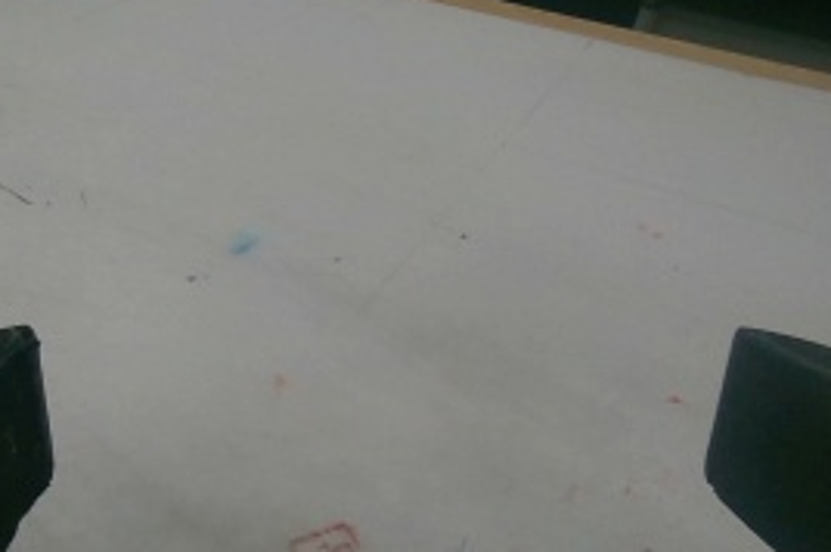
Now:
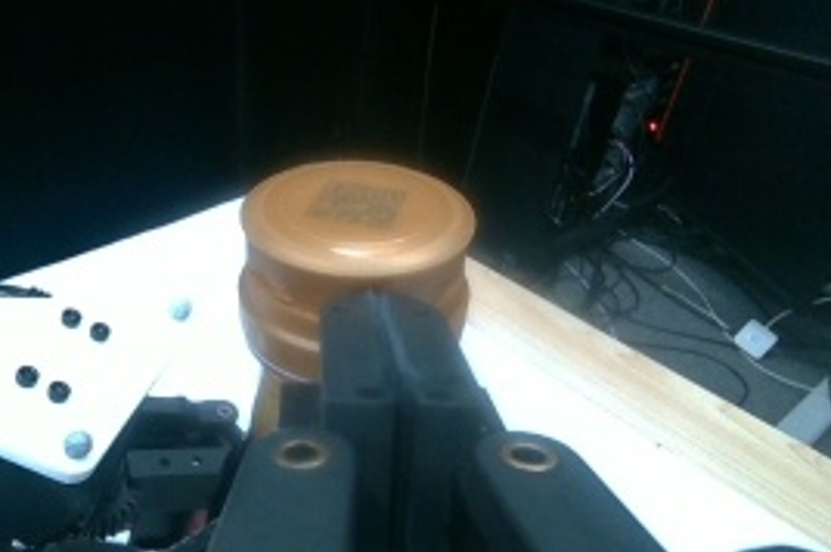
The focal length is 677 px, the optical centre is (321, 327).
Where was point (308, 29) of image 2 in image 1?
out of view
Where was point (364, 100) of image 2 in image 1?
out of view
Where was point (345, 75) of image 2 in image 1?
out of view
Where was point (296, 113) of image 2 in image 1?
out of view
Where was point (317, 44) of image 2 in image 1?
out of view
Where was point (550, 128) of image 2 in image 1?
out of view
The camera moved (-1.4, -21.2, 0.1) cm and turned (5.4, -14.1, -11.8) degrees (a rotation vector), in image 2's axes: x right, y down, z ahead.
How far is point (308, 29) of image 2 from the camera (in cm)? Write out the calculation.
Match in image 1: out of view, so can't triangulate
Estimated depth: about 105.4 cm
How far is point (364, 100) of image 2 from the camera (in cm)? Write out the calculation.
Match in image 1: out of view, so can't triangulate
Estimated depth: about 124.3 cm
